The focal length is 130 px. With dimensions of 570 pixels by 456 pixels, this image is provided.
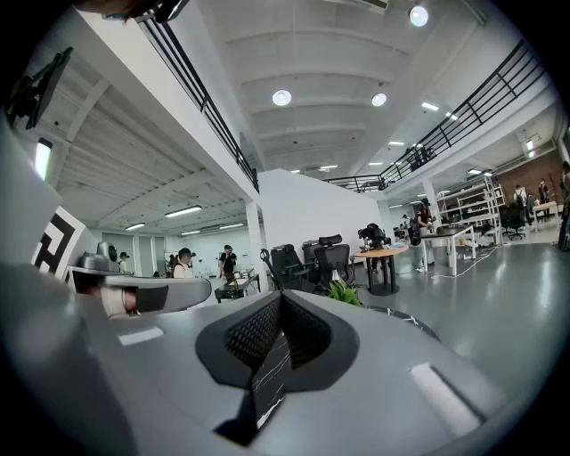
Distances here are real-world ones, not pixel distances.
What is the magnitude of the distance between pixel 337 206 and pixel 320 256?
265.8 centimetres

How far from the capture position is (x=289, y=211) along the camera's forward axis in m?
4.07

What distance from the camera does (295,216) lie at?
13.239ft

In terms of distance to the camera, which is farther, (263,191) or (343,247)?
(263,191)

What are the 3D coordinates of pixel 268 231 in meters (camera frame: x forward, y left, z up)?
(3.994, 0.472, -0.163)

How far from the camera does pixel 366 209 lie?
13.459ft

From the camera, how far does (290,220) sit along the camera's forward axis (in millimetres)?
4019

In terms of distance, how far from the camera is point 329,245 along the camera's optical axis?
1.88 m

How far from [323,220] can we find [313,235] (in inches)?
22.32

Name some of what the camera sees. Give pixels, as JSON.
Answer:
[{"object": "plant", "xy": [343, 291]}]

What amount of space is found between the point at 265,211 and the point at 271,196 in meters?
0.52

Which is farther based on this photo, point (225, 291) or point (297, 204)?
point (297, 204)

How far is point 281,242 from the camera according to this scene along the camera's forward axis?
3.89 meters

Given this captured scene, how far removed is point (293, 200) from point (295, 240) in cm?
124.8

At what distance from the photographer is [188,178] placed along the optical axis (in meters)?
2.10

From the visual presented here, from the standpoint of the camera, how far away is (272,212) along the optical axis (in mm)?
4099

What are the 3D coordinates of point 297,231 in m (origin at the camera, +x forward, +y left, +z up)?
(3.943, -0.401, -0.160)
